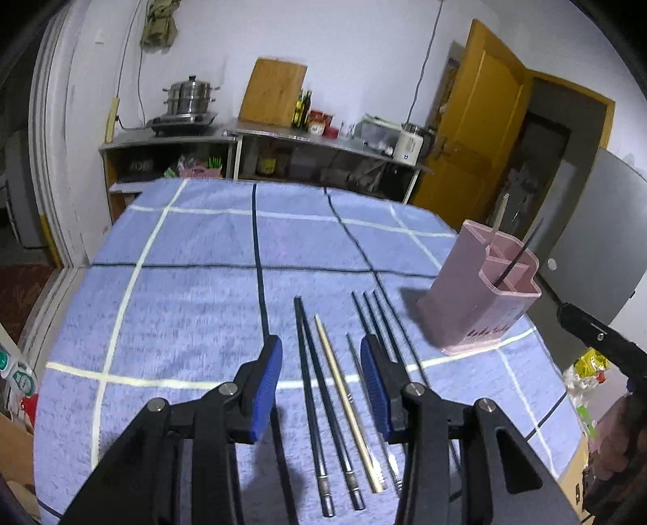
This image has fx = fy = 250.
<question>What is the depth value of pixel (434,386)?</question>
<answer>about 0.234 m</answer>
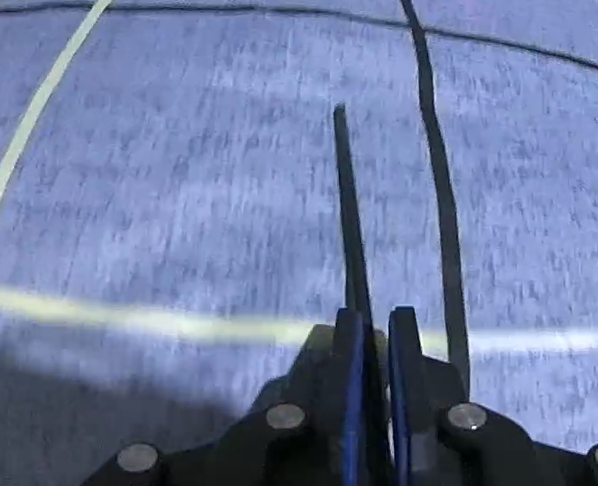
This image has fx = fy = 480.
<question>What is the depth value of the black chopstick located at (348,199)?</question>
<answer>about 0.160 m</answer>
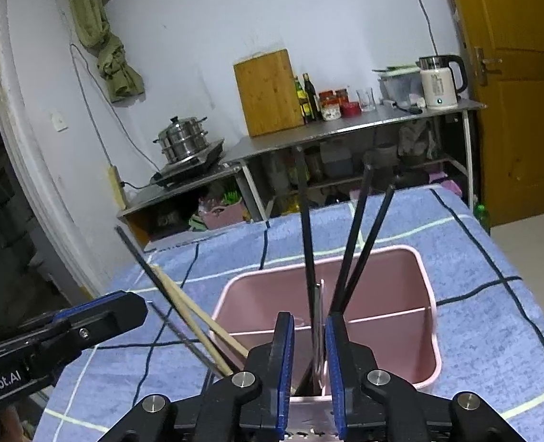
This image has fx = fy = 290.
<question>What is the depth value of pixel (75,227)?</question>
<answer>about 1.154 m</answer>
